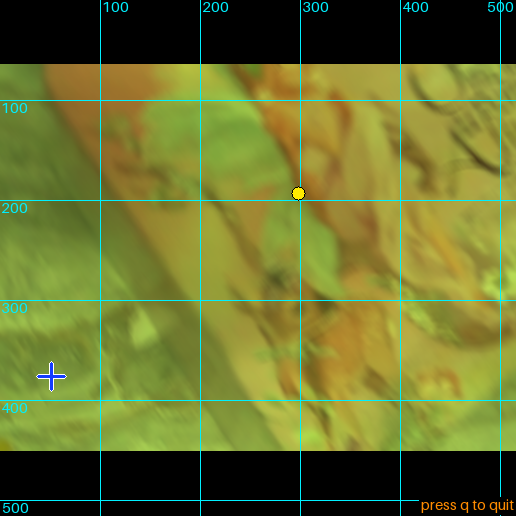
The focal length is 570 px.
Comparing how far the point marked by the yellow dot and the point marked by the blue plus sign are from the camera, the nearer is the point marked by the yellow dot.
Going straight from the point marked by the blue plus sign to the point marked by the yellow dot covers 5 in.
